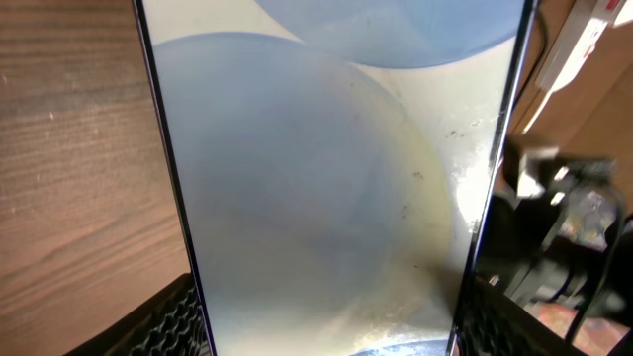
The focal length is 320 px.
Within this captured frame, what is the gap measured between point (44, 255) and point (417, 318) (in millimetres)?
231

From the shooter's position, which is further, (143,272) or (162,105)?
(143,272)

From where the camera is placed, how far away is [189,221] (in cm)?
8.1

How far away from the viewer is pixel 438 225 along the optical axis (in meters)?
0.078

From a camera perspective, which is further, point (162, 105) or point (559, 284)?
point (559, 284)

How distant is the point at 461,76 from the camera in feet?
0.209

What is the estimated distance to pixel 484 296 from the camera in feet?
0.241

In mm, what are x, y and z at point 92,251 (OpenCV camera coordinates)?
(-156, 50, 221)

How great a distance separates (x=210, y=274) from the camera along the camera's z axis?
0.289 ft

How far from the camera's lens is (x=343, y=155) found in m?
0.072

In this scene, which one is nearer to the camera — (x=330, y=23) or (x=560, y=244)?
(x=330, y=23)

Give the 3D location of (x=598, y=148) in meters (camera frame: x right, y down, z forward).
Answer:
(0.646, -0.069, 0.729)

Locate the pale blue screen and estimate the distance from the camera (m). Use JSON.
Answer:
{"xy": [316, 188], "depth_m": 0.076}

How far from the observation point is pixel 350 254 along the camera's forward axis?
0.083 meters

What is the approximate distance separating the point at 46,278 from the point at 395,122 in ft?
0.848

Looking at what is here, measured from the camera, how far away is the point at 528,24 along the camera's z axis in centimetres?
6.0

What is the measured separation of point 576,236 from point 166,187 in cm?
29.7

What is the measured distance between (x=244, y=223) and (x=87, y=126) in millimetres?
140
